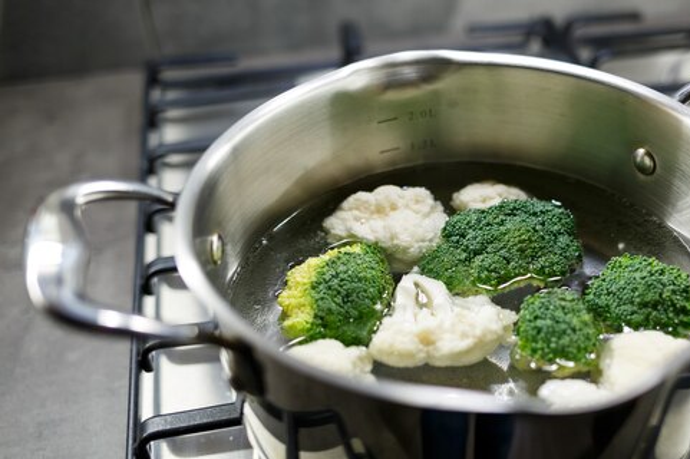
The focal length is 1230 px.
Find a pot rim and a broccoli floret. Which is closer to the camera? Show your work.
Pot rim: at (466, 395), depth: about 36.0 cm
Broccoli floret: at (504, 247), depth: about 50.1 cm
Compare the depths: 36.0 < 50.1
Closer to the camera: pot rim
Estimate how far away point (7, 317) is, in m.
0.534
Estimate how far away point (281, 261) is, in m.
0.505
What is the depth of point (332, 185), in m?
0.534
